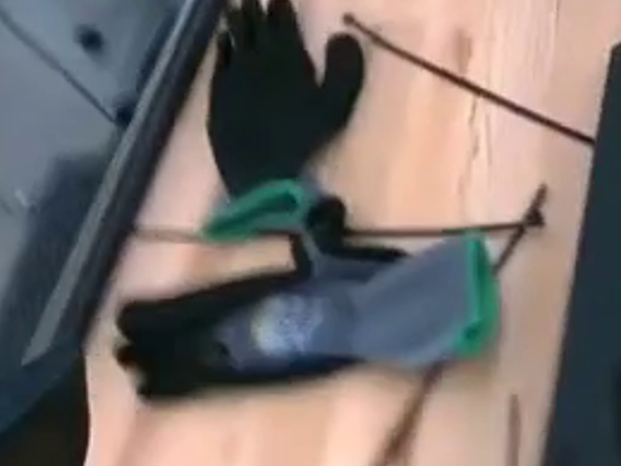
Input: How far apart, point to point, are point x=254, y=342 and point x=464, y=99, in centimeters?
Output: About 20.5 centimeters
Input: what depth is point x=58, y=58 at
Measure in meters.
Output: About 2.251 meters
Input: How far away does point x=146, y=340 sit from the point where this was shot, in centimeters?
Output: About 46.1 centimeters
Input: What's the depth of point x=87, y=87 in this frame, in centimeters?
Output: About 211.7 centimeters
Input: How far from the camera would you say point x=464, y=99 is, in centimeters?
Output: About 49.7 centimeters
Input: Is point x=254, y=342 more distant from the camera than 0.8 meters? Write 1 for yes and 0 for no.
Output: 0
